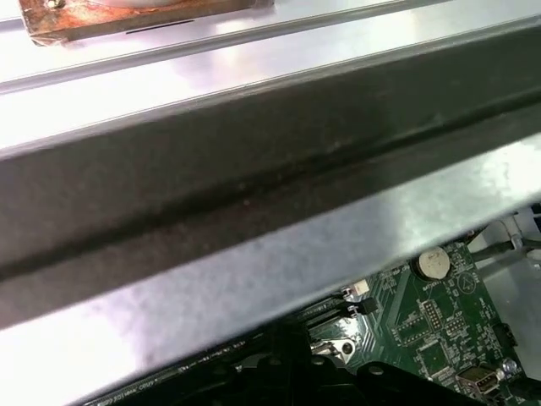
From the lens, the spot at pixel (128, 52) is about 7.4 inches away.
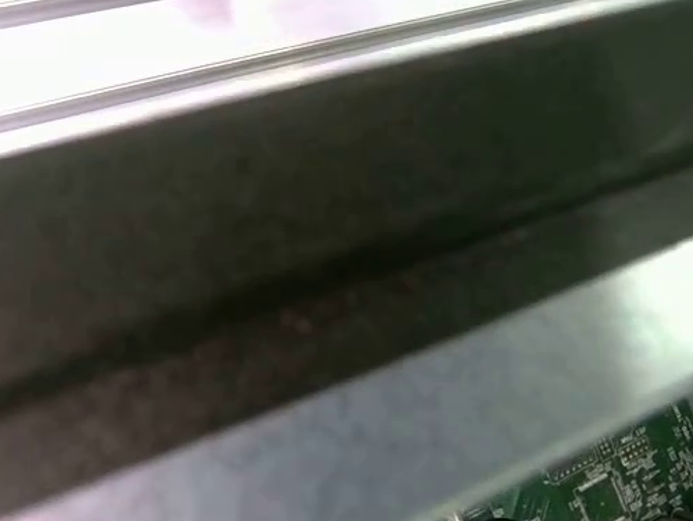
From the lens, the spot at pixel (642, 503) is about 7.6 inches away.
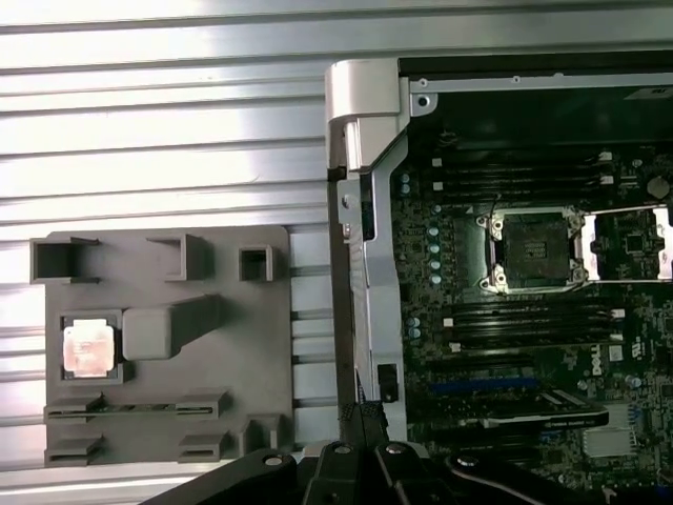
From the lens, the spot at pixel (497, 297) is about 14.3 inches away.
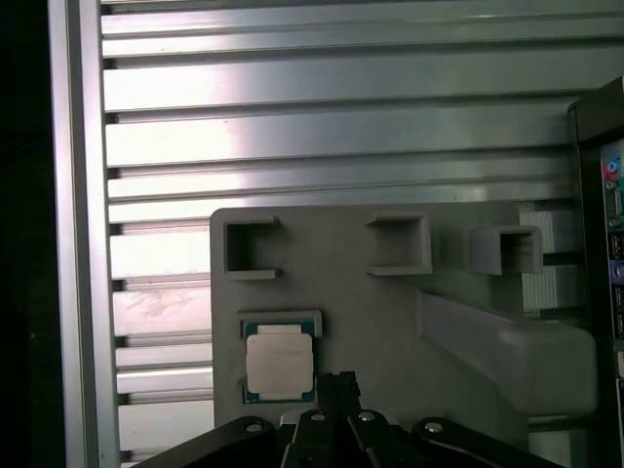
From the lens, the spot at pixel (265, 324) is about 10.0 inches away.
